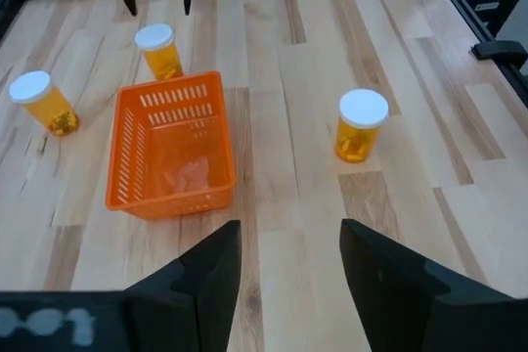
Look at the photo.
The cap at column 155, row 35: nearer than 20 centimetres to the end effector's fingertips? No.
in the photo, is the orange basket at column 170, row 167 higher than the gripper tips Yes.
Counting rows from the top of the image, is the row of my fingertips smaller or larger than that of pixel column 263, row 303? Smaller.
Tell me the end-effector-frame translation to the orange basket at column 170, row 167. 11.6 centimetres to the left / 5.3 centimetres down / 23.6 centimetres forward.
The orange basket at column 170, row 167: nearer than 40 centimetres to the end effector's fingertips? Yes.
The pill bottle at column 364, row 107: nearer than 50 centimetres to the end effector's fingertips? Yes.
